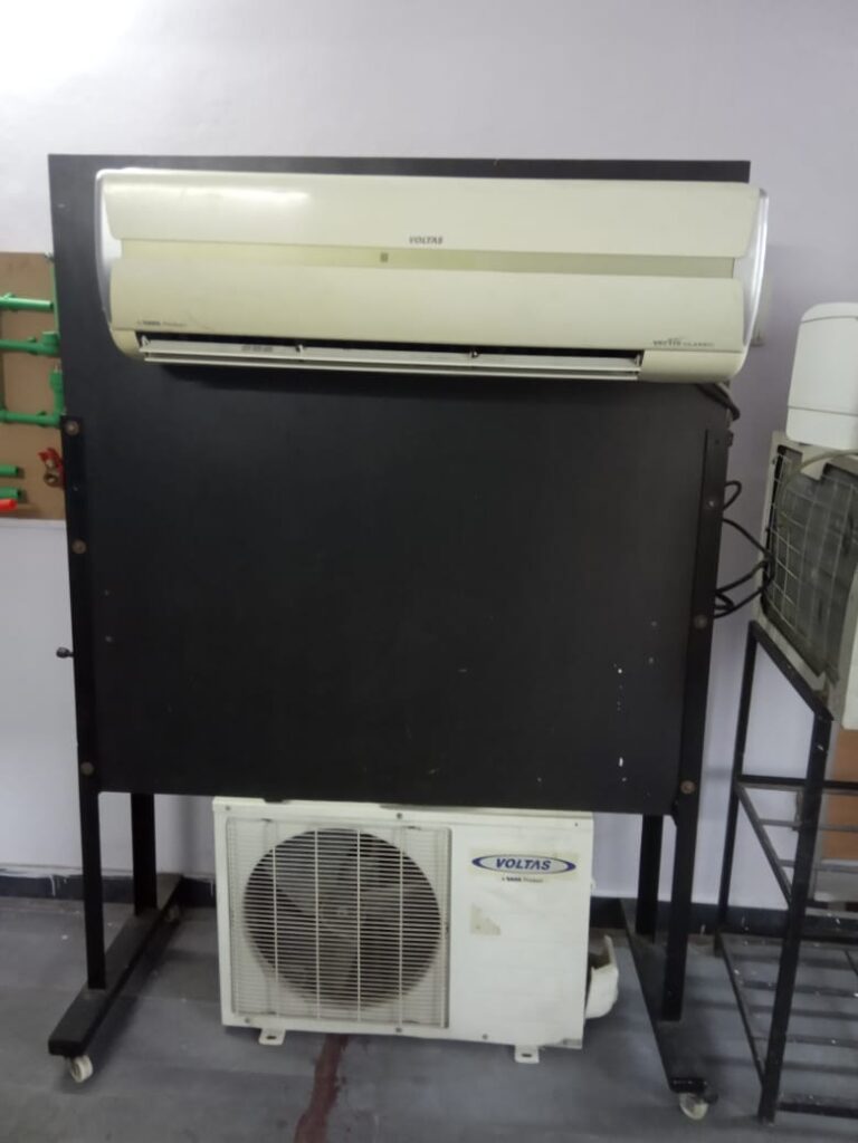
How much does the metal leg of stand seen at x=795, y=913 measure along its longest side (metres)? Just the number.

0.73

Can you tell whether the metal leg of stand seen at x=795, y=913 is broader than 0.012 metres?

yes

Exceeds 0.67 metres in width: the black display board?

yes

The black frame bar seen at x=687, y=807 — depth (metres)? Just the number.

2.22

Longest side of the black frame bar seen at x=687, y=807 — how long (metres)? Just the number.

1.26

